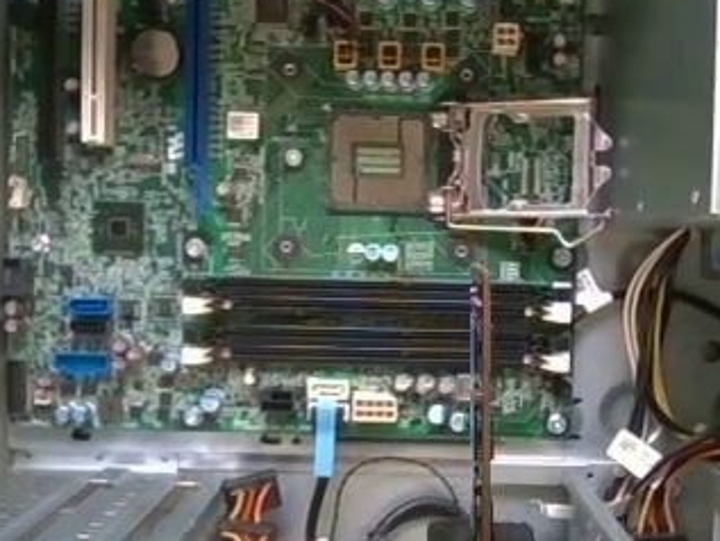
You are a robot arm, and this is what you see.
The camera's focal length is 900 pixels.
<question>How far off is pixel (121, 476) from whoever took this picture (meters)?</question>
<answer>0.386 m.</answer>
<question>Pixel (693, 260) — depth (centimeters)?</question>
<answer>38.7 cm.</answer>
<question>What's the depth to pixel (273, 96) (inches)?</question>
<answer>15.2 in.</answer>
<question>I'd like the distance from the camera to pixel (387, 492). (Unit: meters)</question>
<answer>0.401 m.</answer>
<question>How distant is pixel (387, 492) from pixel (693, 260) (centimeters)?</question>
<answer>17.1 cm.</answer>
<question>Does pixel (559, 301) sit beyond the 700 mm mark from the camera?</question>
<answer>Nope.</answer>
